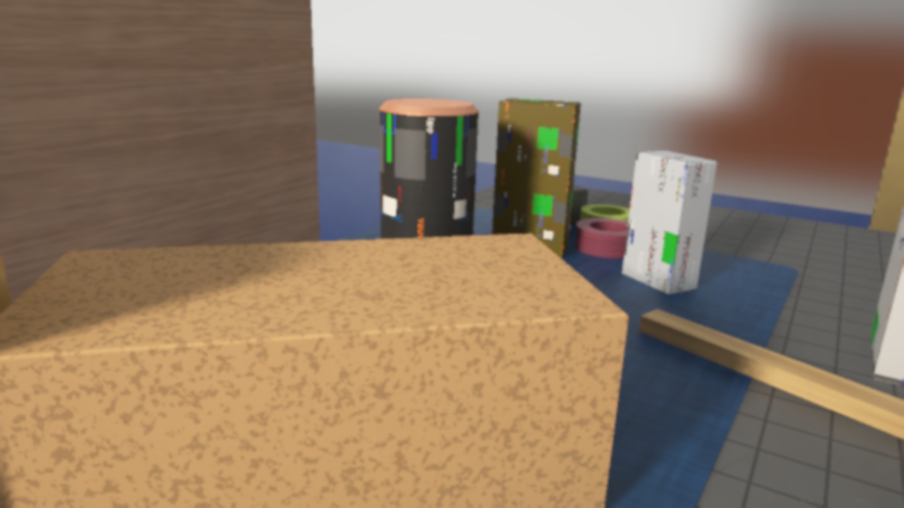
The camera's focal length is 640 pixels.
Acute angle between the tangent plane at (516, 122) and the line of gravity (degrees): 0
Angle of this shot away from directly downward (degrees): 72
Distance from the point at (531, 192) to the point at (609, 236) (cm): 7.2
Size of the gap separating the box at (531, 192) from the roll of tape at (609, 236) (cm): 0.7
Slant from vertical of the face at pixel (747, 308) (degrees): 90
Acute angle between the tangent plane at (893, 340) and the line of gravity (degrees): 0
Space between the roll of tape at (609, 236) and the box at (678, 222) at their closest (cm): 2.9
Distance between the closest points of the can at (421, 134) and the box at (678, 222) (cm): 11.3
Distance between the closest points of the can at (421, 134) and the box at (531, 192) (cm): 4.5
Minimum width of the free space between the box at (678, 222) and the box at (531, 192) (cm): 5.0
